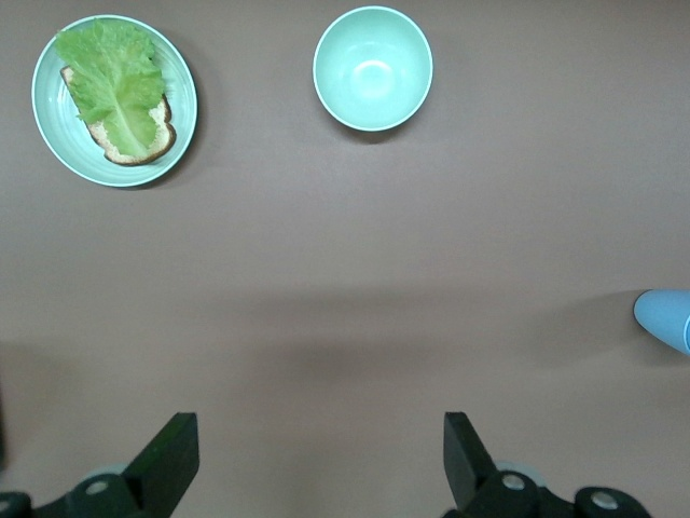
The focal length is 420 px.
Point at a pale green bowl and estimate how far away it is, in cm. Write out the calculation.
Pixel: (372, 58)
Opposite edges: (313, 69), (431, 69)
Apparent size = 431 − 313 = 118 px
Actual size ≈ 13.5 cm
Distance = focal length × actual size / apparent size = 420 × 13.5 / 118 = 48.1 cm
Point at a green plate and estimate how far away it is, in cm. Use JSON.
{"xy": [66, 135], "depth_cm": 51.8}
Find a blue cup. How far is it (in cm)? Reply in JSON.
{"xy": [662, 310], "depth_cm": 50.1}
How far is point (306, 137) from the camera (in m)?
0.529
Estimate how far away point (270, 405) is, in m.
0.580
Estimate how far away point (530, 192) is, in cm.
53.7
